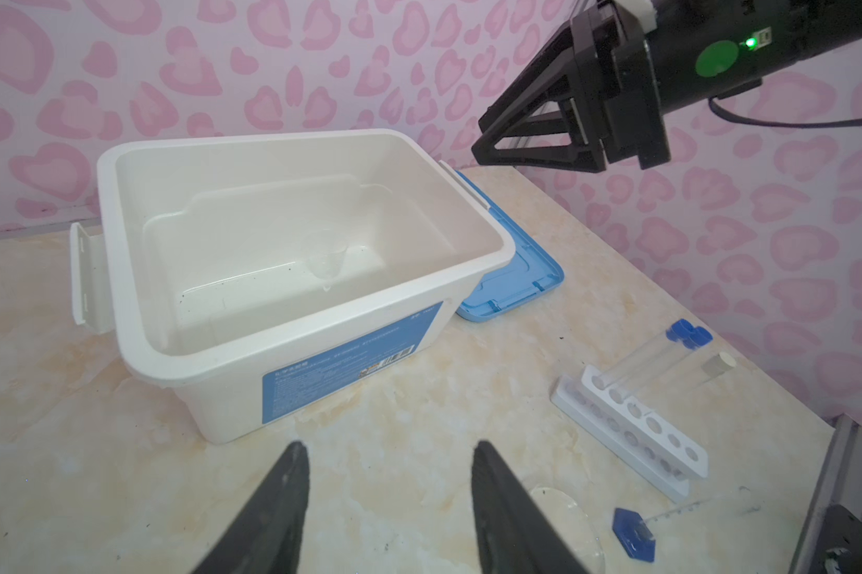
Seen from the wrist camera, should the robot steer its gripper right or left to retreat from the test tube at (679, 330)? left
If the left and right halves of the photo were swapped, would the test tube end up in the left half? yes
